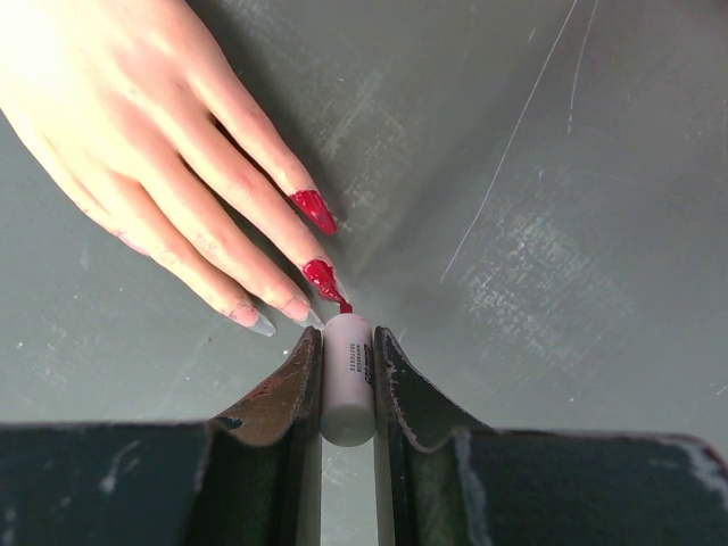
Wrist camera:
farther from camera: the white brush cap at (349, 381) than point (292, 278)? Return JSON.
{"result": false}
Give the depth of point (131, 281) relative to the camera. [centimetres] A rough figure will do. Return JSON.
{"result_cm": 20}
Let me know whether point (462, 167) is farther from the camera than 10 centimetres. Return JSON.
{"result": true}
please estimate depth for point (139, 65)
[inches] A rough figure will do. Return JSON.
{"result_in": 5}
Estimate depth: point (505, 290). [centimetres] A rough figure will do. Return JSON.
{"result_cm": 18}
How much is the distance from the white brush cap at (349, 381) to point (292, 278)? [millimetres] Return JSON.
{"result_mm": 80}
